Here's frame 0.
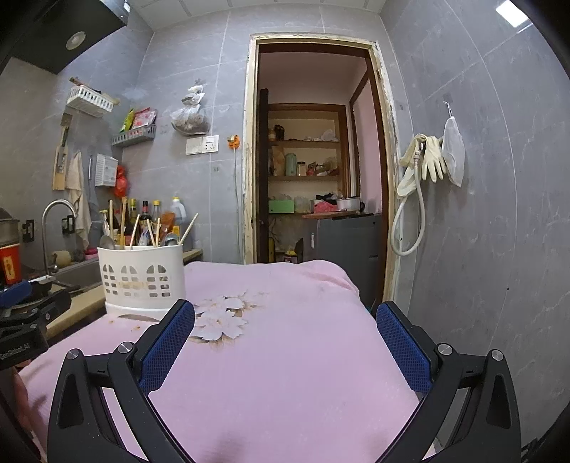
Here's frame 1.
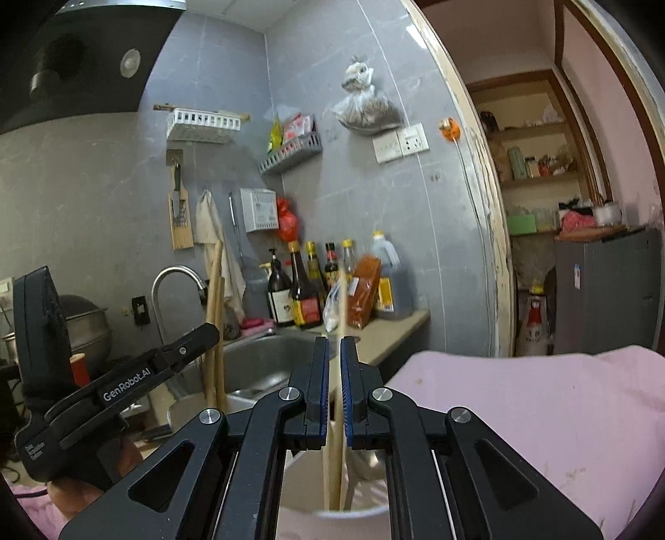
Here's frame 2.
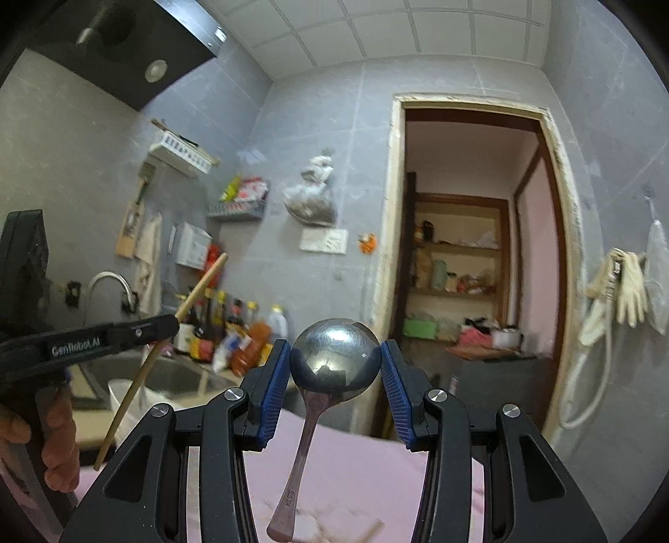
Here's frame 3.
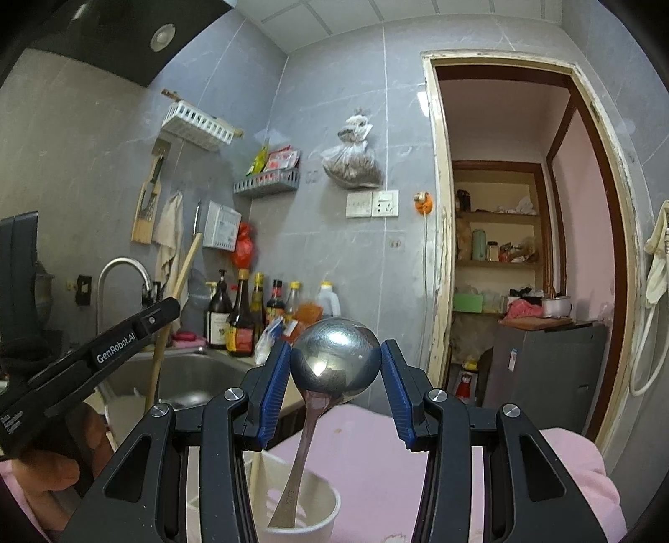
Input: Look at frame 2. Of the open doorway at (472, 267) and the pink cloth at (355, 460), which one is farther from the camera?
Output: open doorway
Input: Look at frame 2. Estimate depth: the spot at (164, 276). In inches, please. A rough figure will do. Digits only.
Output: 34
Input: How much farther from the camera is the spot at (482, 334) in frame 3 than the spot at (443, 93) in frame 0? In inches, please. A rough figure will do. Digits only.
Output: 44
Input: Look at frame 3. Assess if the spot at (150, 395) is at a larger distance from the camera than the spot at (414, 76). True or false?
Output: False.
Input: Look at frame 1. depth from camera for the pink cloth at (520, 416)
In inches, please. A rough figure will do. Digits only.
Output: 8
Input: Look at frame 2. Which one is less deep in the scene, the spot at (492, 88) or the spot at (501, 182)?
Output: spot at (492, 88)
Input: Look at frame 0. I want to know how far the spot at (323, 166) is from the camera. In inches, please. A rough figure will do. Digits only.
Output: 87
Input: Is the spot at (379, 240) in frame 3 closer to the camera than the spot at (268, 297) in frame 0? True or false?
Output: False.
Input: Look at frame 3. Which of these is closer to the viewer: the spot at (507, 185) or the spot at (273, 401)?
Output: spot at (273, 401)
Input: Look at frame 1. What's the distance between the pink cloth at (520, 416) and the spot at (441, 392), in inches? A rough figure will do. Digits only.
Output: 5
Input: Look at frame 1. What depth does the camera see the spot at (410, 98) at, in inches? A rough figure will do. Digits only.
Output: 24
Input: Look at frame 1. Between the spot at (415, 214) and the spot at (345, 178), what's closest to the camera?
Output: spot at (415, 214)
